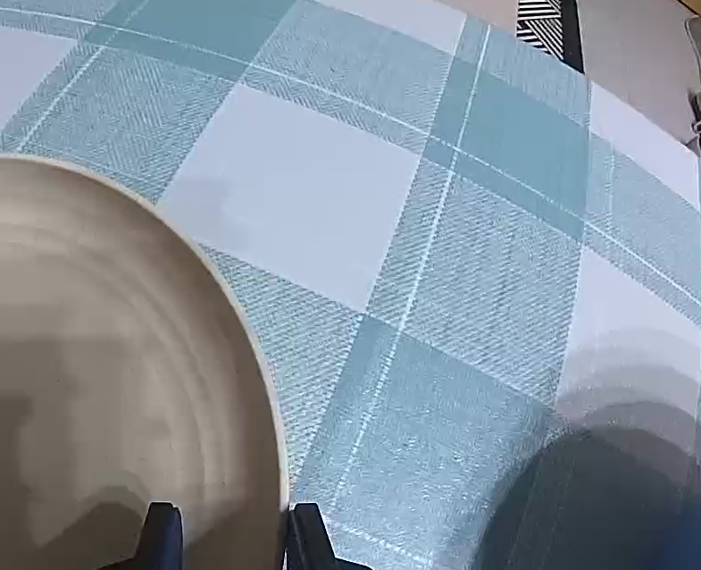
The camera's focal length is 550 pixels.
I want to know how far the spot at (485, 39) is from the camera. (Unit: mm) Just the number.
265

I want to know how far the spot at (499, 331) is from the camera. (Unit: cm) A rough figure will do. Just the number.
20

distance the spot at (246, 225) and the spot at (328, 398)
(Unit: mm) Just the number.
66

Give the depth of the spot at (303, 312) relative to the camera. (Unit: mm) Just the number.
181

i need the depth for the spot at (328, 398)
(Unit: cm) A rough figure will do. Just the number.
17

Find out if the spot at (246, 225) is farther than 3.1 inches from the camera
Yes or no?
Yes

